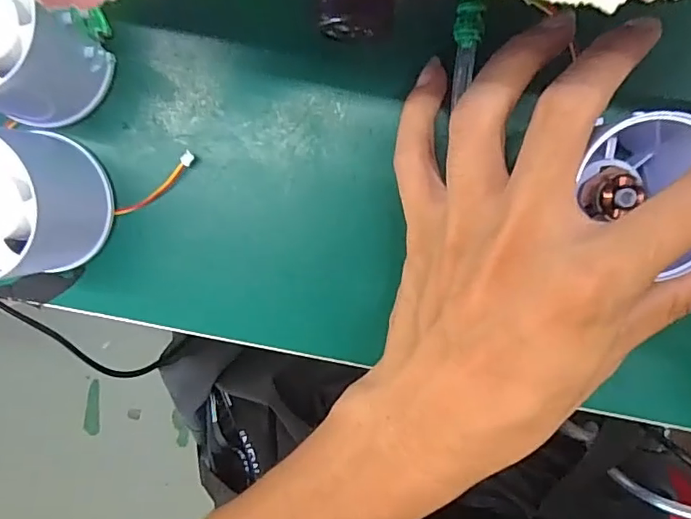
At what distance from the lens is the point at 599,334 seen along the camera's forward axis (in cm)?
16.2

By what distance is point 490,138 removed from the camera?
0.177 meters

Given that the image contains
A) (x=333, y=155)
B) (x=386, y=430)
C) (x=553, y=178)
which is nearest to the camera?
(x=553, y=178)

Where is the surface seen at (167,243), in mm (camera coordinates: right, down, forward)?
(-75, -6, 227)

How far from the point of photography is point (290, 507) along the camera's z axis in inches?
8.31

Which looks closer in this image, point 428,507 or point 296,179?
point 428,507

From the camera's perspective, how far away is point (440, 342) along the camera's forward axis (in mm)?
185

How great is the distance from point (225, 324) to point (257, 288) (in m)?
0.022

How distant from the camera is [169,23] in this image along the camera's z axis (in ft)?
0.702

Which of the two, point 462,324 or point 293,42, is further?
point 293,42

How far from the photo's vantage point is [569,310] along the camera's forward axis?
0.158 m

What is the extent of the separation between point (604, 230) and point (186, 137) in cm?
15.5

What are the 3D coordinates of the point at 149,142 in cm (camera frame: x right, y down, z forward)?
(-8.0, -4.6, 22.1)

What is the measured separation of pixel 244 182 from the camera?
0.222 meters

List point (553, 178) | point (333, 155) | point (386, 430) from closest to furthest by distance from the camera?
point (553, 178)
point (386, 430)
point (333, 155)

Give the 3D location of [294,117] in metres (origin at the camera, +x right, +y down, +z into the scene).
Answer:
(-0.021, -0.055, 0.219)

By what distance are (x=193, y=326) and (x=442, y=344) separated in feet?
0.361

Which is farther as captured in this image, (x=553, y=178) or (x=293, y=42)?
(x=293, y=42)

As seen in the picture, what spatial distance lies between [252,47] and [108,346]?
0.887 m

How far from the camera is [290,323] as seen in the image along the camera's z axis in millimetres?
230

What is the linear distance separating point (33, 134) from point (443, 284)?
0.162m

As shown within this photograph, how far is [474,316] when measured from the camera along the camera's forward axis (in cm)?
17.6

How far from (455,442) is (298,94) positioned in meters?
0.143
